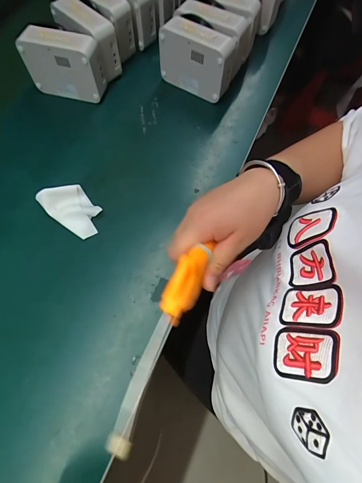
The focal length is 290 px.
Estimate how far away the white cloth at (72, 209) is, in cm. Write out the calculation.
Opposite edges: (50, 187), (95, 234)
True size ≈ 10.2 cm
Apparent size = √((95 - 50)² + (234 - 187)²) = 65 px
Distance from the camera = focal length · true size / apparent size = 290 · 10.2 / 65 = 45.5 cm
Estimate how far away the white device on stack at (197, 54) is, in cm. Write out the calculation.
Opposite edges: (158, 42), (232, 71)
True size ≈ 14.1 cm
Apparent size = √((232 - 158)² + (71 - 42)²) = 79 px
Distance from the camera = focal length · true size / apparent size = 290 · 14.1 / 79 = 51.8 cm
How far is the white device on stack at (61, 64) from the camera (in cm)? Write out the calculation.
Opposite edges: (19, 53), (100, 54)
True size ≈ 14.6 cm
Apparent size = √((100 - 19)² + (54 - 53)²) = 81 px
Distance from the camera = focal length · true size / apparent size = 290 · 14.6 / 81 = 52.3 cm
